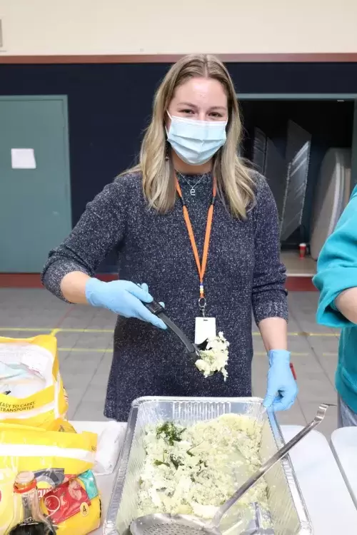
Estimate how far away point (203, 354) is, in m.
1.356
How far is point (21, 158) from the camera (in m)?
5.559
